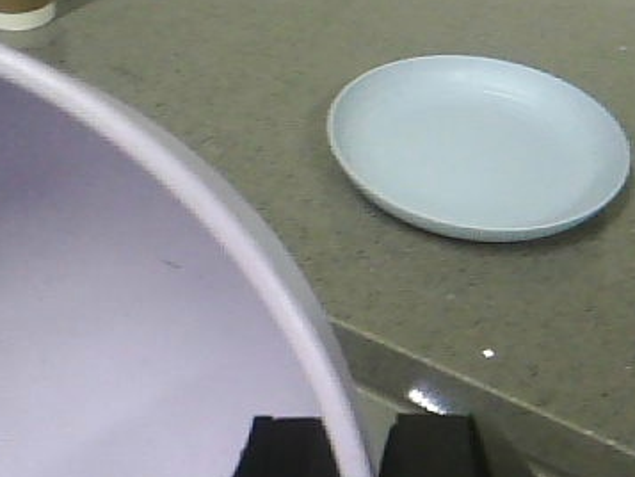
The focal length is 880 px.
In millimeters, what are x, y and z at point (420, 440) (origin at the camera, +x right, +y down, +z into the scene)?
(13, 26, 111)

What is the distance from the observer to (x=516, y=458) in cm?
10.3

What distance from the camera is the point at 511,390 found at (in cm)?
51.2

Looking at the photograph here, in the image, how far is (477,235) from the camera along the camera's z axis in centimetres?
59.4

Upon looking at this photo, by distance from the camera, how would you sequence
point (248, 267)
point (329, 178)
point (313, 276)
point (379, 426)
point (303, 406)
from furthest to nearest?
point (329, 178) → point (313, 276) → point (379, 426) → point (303, 406) → point (248, 267)

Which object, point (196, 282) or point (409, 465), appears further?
point (196, 282)

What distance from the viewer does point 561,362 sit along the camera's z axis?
53.0 centimetres

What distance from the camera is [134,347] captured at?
0.529 feet

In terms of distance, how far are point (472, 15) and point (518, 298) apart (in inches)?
15.81

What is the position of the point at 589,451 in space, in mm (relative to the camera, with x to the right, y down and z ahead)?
(156, 122, 499)

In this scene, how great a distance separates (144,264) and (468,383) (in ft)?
1.29

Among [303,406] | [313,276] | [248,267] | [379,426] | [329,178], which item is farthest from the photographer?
[329,178]

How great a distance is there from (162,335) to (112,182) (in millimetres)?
32

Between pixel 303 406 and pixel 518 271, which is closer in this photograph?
pixel 303 406

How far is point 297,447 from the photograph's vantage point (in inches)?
4.18

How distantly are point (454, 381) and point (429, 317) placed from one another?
0.05 metres

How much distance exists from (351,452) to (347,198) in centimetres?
54.7

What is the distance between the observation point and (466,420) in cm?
11.4

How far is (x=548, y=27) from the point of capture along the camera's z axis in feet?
2.83

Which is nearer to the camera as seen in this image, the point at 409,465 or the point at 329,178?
the point at 409,465

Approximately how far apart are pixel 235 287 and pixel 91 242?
0.090 ft

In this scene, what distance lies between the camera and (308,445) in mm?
106

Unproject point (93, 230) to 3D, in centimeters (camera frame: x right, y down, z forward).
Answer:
(-3.7, -0.1, 15.1)
